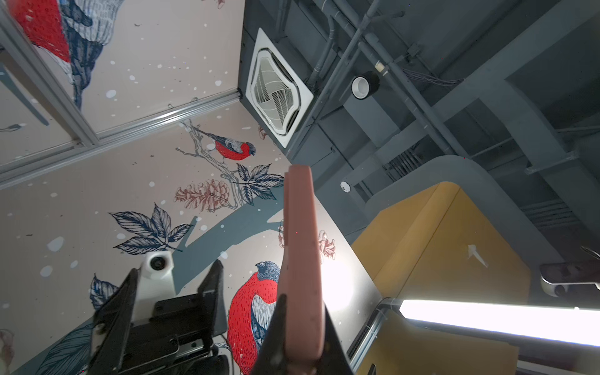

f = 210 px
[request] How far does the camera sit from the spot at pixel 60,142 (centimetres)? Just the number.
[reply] 60.6
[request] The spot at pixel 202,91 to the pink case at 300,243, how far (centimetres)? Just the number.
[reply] 90.2
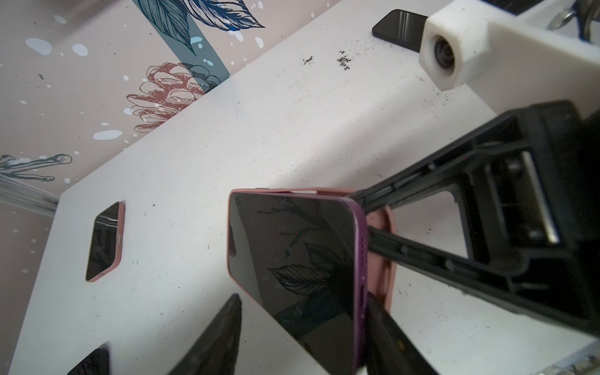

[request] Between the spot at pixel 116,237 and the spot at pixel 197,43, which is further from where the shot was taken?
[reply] spot at pixel 197,43
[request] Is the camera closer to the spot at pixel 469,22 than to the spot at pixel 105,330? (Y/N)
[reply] Y
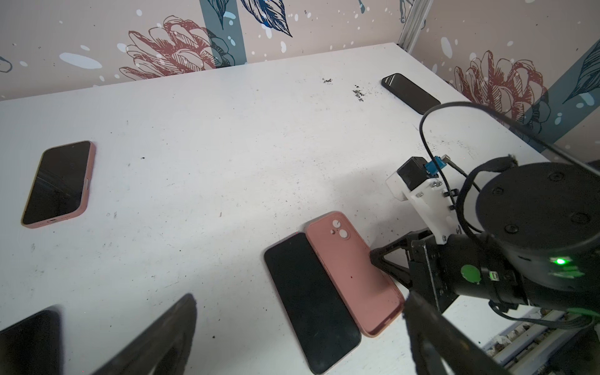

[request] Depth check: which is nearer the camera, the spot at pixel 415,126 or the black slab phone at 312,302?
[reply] black slab phone at 312,302
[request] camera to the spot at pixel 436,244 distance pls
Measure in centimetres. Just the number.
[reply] 21.9
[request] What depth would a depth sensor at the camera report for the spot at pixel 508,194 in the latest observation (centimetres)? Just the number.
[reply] 14.1
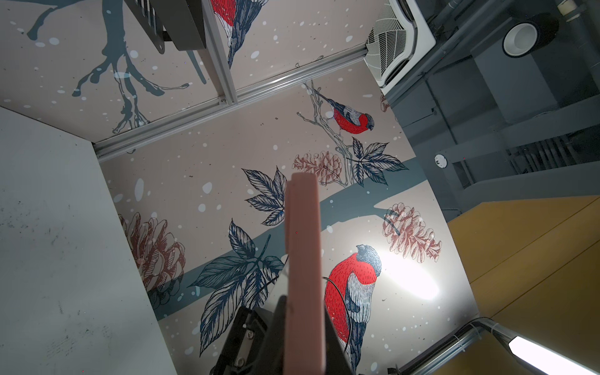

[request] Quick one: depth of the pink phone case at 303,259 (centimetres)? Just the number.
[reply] 6.8
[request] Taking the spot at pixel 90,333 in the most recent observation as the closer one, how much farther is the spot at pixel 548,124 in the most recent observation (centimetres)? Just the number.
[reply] 100.6
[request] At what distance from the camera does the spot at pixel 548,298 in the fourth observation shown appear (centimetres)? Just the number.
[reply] 88.2
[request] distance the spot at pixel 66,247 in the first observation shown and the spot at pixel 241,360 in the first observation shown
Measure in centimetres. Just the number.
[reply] 54.1
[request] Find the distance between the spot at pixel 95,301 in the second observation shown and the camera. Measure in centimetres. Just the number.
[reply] 38.5
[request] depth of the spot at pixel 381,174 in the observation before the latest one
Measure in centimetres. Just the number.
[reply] 40.3
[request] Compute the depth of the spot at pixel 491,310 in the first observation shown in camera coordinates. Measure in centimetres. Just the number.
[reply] 50.0
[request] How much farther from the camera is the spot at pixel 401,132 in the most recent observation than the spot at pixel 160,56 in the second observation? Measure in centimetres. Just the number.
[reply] 25.1
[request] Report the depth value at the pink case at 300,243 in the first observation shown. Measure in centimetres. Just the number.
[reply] 7.1
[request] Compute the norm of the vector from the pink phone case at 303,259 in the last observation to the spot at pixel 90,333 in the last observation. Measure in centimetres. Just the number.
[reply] 55.3
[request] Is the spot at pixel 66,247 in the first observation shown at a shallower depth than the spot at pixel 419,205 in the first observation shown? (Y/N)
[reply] Y
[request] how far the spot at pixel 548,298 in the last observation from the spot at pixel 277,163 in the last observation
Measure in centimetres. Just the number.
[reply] 124.2
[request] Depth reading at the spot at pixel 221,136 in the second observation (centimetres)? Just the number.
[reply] 48.1
